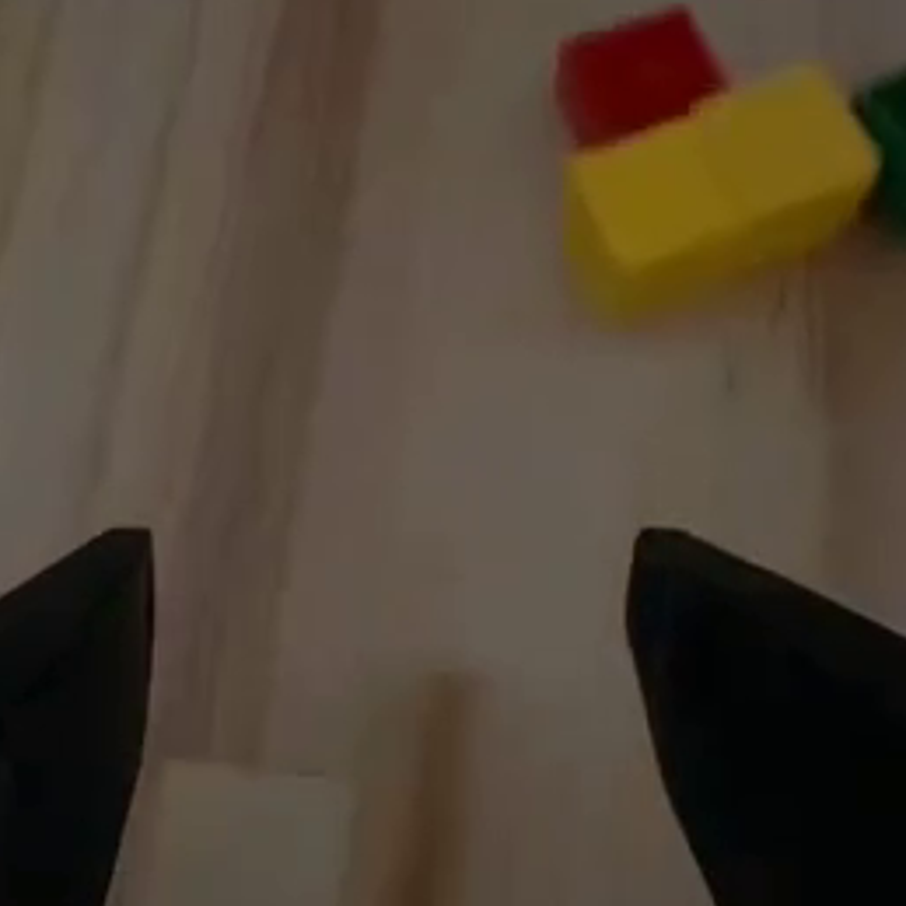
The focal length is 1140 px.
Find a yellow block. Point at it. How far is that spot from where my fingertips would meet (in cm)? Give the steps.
Where the fingertips would meet: at (409, 589), depth ≈ 11.0 cm
Yellow block: at (704, 201), depth ≈ 23.8 cm
Forward = object depth - fingertip depth = 23.8 - 11.0 = 12.8 cm
Right of the fingertips ≈ 7.4 cm
Down from the fingertips ≈ -5.9 cm
Distance = √(forward² + right² + down²) = √(12.8² + 7.4² + (-5.9)²) = 15.9 cm
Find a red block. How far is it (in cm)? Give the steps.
Pixel: (641, 71)
Edges: (559, 101), (712, 50)
Span in the image = √((712 - 559)² + (101 - 50)²) = 161 px
True span ≈ 3.6 cm
Depth = focal length × true span / span in the image = 1140 × 3.6 / 161 = 25.5 cm
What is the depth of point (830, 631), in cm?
8.1
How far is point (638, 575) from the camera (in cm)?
10.6
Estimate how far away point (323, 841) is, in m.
0.231
